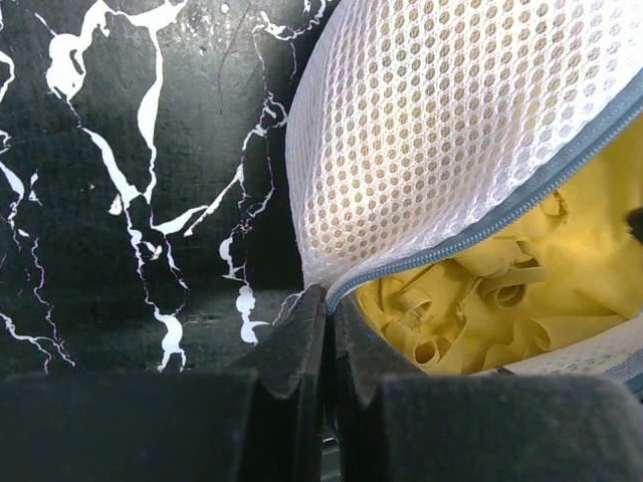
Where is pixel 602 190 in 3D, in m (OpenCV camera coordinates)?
(0.108, -0.019, 0.162)

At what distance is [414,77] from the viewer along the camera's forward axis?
11.6cm

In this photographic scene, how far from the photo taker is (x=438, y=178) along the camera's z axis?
4.55 inches

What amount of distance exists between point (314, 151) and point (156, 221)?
0.076m

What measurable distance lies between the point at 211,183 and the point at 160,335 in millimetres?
69

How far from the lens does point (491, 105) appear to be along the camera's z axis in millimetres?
106

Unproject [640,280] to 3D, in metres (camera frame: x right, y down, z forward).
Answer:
(0.119, 0.015, 0.157)

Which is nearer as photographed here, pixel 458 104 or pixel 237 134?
pixel 458 104

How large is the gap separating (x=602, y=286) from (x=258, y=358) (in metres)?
0.141

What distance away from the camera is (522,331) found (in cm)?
16.4

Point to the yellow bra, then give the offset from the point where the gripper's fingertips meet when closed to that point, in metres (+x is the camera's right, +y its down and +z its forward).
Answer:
(560, 251), offset (0.091, -0.015, 0.018)

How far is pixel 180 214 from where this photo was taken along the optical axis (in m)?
0.175

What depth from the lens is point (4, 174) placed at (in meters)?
0.150

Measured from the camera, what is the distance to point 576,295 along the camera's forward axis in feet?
0.539

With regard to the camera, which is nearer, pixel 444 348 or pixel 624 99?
pixel 624 99

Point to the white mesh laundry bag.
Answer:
[440,121]

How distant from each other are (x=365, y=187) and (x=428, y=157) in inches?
0.77

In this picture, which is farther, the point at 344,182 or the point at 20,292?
the point at 20,292

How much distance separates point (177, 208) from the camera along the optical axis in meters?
0.174
